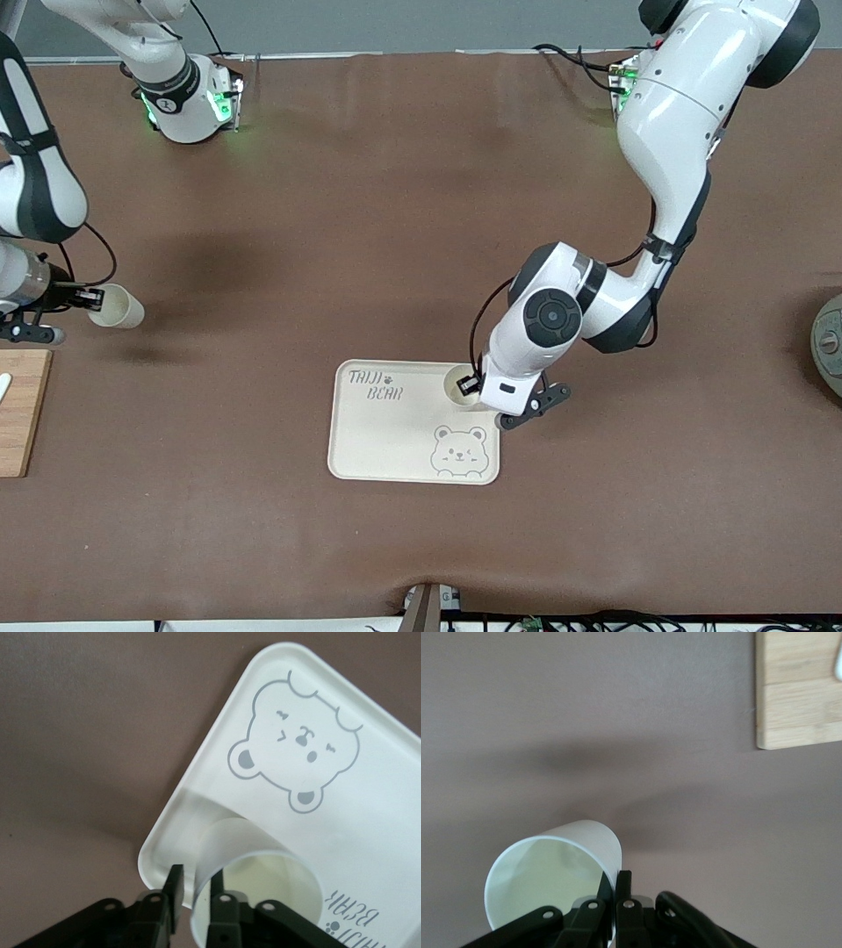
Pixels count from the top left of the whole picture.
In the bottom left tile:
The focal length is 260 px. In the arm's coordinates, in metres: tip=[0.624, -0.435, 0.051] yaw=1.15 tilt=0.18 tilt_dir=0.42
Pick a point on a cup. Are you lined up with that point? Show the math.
Cup: pixel (263, 879)
Going straight down, the gripper lands at: (196, 889)
Gap right in the picture ≈ 0.055 m
Gap up in the picture ≈ -0.015 m (measured parallel to the ground, though from here the point appears above the landing spot)
Picture right, in the arm's axes = (cos(yaw), sin(yaw)) = (cos(1.15), sin(1.15)) = (0.408, 0.913)
Picture up, in the arm's axes = (-sin(yaw), cos(yaw)) = (-0.913, 0.408)
Move = gap right × picture right + gap up × picture up = 0.055 × (0.408, 0.913) + (-0.015) × (-0.913, 0.408) = (0.036, 0.044) m
Target = tip + move = (0.624, -0.435) + (0.036, 0.044) = (0.660, -0.391) m
Length of the move = √(0.036² + 0.044²) = 0.057 m
Lined up (within 0.02 m)? 0.057 ≥ 0.02, so no
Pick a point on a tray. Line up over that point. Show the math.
Tray: pixel (368, 829)
Going straight down, the gripper lands at: (196, 889)
Gap right in the picture ≈ 0.161 m
Gap up in the picture ≈ 0.013 m
Picture right, in the arm's axes = (cos(yaw), sin(yaw)) = (cos(1.15), sin(1.15)) = (0.408, 0.913)
Picture up, in the arm's axes = (-sin(yaw), cos(yaw)) = (-0.913, 0.408)
Move = gap right × picture right + gap up × picture up = 0.161 × (0.408, 0.913) + 0.013 × (-0.913, 0.408) = (0.054, 0.152) m
Target = tip + move = (0.624, -0.435) + (0.054, 0.152) = (0.678, -0.283) m
Length of the move = √(0.054² + 0.152²) = 0.161 m
Lined up before the move (within 0.02 m)? 0.161 ≥ 0.02, so no
